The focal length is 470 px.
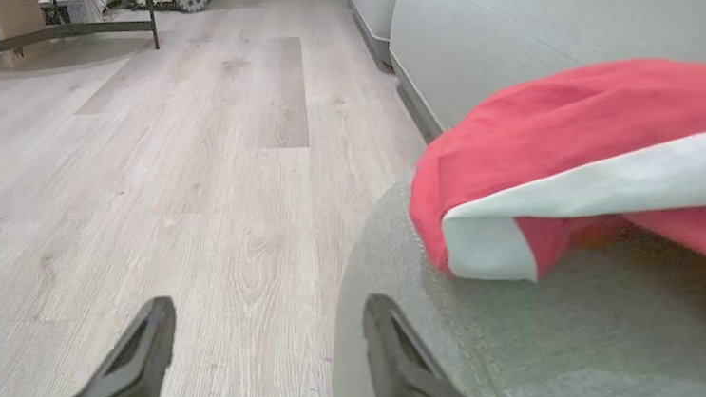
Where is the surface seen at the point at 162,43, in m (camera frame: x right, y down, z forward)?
(-0.907, -0.750, 2.215)

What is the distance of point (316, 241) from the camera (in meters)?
0.877

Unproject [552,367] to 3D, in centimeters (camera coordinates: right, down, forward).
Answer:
(8.2, 7.1, 21.1)

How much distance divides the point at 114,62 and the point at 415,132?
1.383 metres

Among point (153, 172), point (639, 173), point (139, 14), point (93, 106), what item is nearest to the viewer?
point (639, 173)

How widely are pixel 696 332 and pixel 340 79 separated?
158.6cm

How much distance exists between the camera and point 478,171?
0.230m

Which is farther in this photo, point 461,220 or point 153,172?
point 153,172

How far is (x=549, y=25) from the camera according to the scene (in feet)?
2.485

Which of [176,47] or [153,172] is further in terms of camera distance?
[176,47]

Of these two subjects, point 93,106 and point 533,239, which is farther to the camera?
point 93,106

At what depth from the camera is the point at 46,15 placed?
84.59 inches

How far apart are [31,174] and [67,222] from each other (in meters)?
0.300

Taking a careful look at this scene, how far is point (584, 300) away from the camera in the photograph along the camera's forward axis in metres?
0.237

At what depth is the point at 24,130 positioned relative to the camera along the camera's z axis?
4.242 feet

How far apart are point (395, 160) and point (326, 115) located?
346 mm

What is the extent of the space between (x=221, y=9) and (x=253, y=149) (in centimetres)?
203.0

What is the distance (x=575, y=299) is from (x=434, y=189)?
0.081 meters

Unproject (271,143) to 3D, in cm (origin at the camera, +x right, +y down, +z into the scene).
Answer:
(-21.3, -14.2, 123.9)

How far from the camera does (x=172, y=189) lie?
3.364ft

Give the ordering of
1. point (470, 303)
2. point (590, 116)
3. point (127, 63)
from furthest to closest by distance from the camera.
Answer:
point (127, 63)
point (470, 303)
point (590, 116)

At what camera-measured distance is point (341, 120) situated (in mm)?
1384

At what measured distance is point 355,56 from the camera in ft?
6.420
